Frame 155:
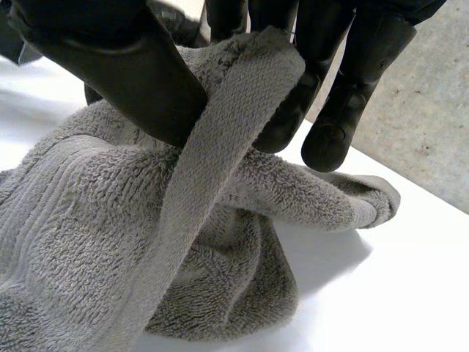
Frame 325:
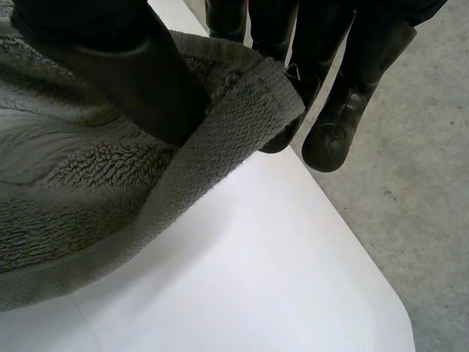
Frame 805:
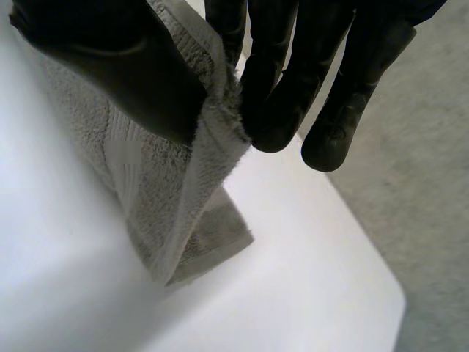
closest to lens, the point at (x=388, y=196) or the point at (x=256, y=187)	The point at (x=256, y=187).
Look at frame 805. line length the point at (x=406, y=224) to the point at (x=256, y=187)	38.3 cm.
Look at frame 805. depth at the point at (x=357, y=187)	69.7 cm.
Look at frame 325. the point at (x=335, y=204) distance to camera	62.7 cm.
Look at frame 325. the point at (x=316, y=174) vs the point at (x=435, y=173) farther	The point at (x=316, y=174).
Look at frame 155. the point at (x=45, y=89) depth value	44.1 cm.
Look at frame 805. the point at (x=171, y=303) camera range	30.3 cm.
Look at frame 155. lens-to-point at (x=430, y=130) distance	58.9 cm.
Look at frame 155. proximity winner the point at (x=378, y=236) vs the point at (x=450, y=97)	The point at (x=378, y=236).
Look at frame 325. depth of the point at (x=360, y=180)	59.5 cm.
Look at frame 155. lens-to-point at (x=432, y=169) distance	59.9 cm.
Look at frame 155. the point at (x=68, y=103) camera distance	42.2 cm.
